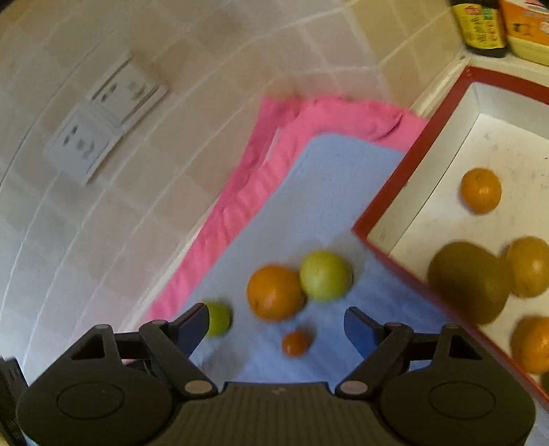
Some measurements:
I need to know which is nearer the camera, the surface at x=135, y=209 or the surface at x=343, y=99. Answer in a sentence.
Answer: Between the surface at x=135, y=209 and the surface at x=343, y=99, the lens is nearest to the surface at x=343, y=99.
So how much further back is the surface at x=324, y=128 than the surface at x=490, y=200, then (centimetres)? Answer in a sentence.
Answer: In this image, the surface at x=324, y=128 is behind the surface at x=490, y=200 by roughly 16.3 cm.
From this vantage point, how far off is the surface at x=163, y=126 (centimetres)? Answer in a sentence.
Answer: The picture puts the surface at x=163, y=126 at a depth of 32.7 cm.
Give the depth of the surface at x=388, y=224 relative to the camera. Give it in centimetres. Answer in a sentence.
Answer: The distance from the camera to the surface at x=388, y=224 is 20.8 cm.
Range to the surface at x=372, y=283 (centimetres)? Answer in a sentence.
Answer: The camera is separated from the surface at x=372, y=283 by 22.0 cm.
